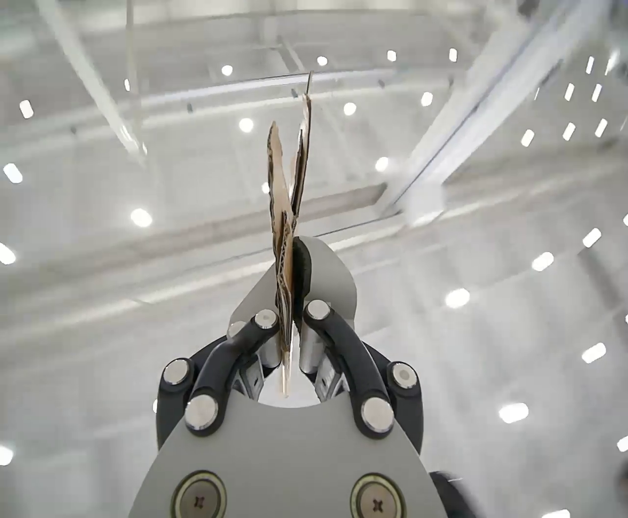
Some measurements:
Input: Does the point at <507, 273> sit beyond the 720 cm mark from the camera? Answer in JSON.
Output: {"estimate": false}
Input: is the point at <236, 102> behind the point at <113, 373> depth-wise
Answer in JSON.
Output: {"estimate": true}
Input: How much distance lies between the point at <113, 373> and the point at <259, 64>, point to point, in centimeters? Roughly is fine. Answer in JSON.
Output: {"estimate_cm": 500}
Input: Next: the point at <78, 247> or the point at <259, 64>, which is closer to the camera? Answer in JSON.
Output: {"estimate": "point at <78, 247>"}
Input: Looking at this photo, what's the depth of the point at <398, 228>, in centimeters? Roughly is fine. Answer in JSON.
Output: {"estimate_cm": 341}
